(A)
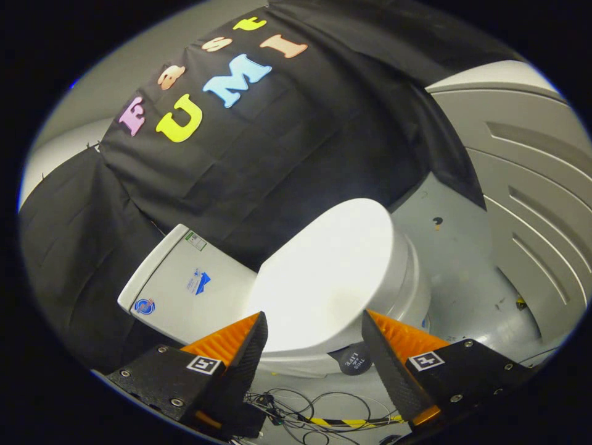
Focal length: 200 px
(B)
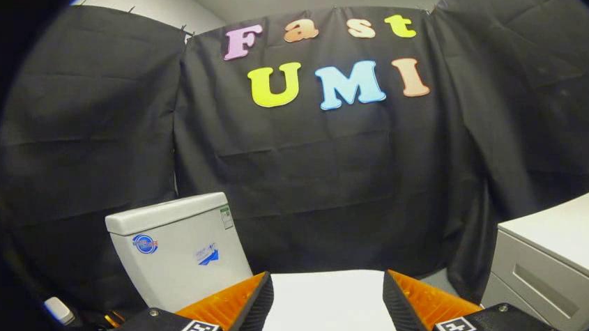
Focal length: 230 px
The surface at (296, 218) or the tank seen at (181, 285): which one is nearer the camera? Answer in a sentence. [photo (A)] Between the surface at (296, 218) and the tank seen at (181, 285), the one that comes first in depth is the tank seen at (181, 285).
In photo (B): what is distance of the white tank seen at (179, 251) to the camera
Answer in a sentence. The depth of the white tank seen at (179, 251) is 418mm.
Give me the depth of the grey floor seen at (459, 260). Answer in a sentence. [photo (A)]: The distance from the camera to the grey floor seen at (459, 260) is 496mm.
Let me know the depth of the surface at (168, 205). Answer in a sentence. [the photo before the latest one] The surface at (168, 205) sits 1092mm from the camera.
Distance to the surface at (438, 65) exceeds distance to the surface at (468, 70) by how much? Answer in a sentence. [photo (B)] The depth gap between the surface at (468, 70) and the farther surface at (438, 65) is 211mm.
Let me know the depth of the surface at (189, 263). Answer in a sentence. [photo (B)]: The surface at (189, 263) sits 427mm from the camera.
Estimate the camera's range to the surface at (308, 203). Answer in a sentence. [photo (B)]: Relative to the camera, the surface at (308, 203) sits at a depth of 1142mm.
